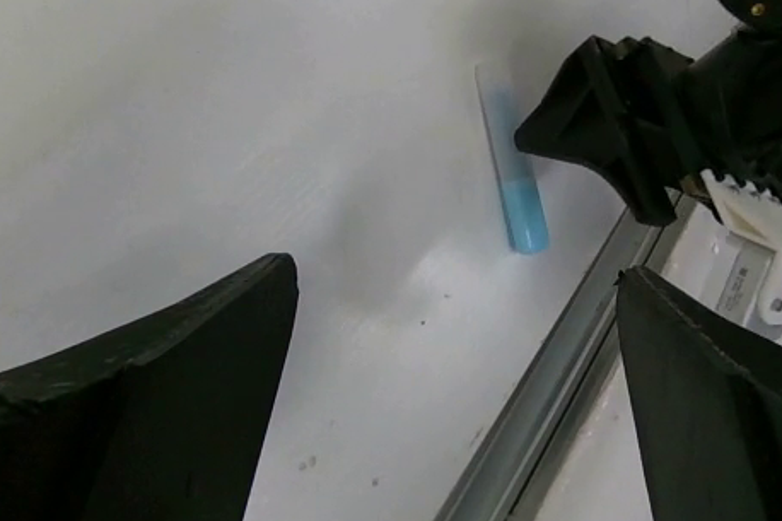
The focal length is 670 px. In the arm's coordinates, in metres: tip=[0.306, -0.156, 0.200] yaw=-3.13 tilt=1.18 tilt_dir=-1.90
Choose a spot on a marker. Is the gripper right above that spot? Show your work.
Marker: at (509, 169)
Spot straight below the gripper: (198, 293)
Offset right in the image ≈ 0.178 m
Offset up in the image ≈ 0.081 m
Image right, in the arm's axes = (cos(yaw), sin(yaw)) = (cos(-3.13), sin(-3.13)) = (-1.000, -0.012)
Image up, in the arm's axes = (-sin(yaw), cos(yaw)) = (0.012, -1.000)
Move = offset right × image right + offset up × image up = 0.178 × (-1.000, -0.012) + 0.081 × (0.012, -1.000) = (-0.177, -0.083) m
Target = tip + move = (0.306, -0.156) + (-0.177, -0.083) = (0.129, -0.239) m
Distance to move = √((-0.177)² + (-0.083)²) = 0.195 m
Lined up (within 0.02 m)? 0.195 ≥ 0.02, so no
